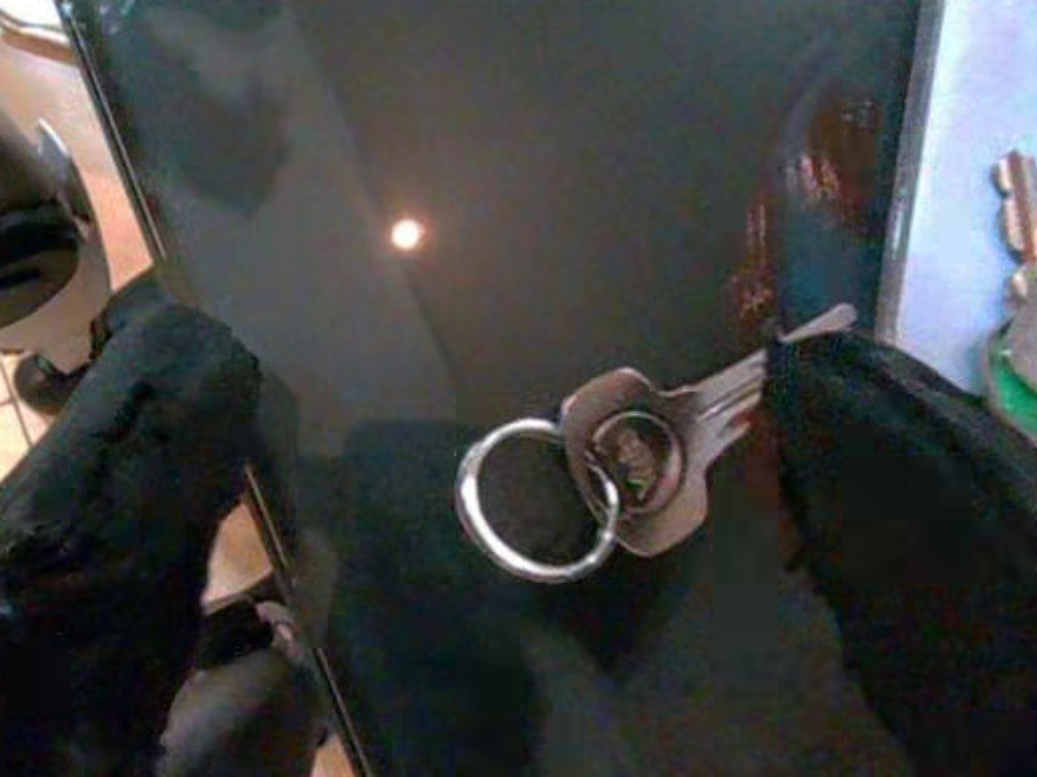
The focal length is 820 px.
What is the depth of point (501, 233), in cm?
13.5
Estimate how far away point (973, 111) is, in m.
0.139
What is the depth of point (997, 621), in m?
0.065
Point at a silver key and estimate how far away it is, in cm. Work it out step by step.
Pixel: (650, 440)
Opposite edges: (663, 391), (683, 540)
Span in pixels = √((683 − 663)² + (540 − 391)²) = 150 px
Real span ≈ 2.2 cm
Distance = focal length × real span / span in pixels = 820 × 2.2 / 150 = 12.0 cm
